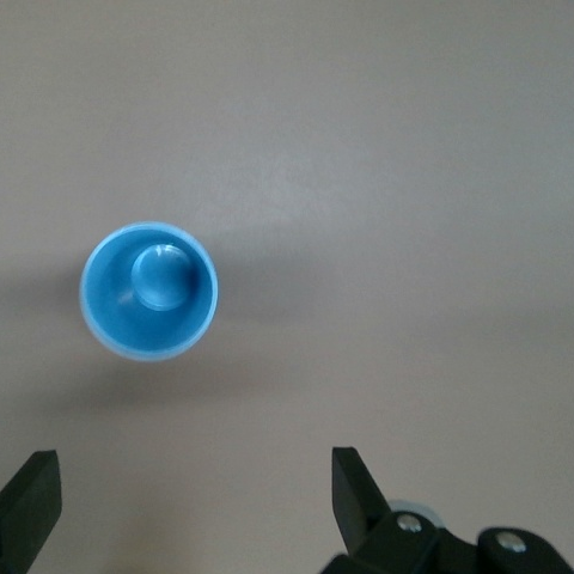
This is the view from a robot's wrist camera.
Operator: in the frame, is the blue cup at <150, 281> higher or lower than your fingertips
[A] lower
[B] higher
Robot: [B]
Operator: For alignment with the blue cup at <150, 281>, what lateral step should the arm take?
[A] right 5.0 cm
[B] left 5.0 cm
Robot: [B]
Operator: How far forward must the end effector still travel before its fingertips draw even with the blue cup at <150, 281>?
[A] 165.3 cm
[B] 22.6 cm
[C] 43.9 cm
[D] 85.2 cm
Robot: [B]
